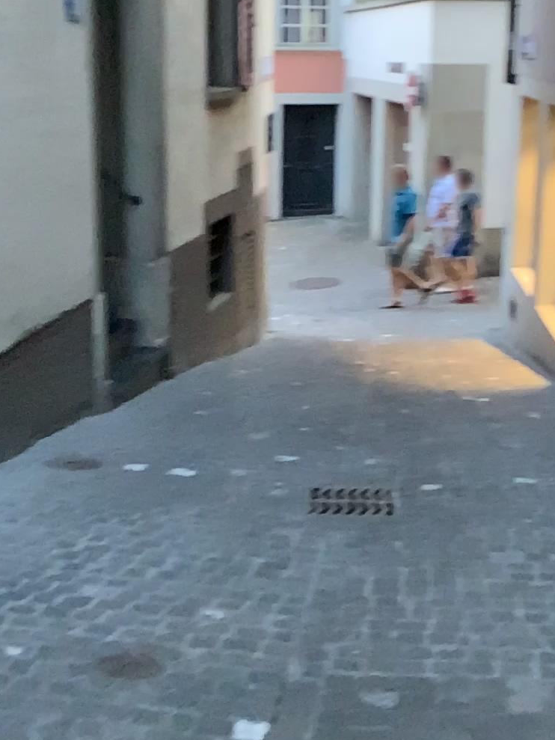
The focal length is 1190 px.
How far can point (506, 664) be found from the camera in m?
3.42

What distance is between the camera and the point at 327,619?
3.78 m

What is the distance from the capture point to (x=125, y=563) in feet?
13.8

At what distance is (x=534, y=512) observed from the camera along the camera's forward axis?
16.2 ft

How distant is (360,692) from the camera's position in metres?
3.24

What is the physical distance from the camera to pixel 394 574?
4.20m
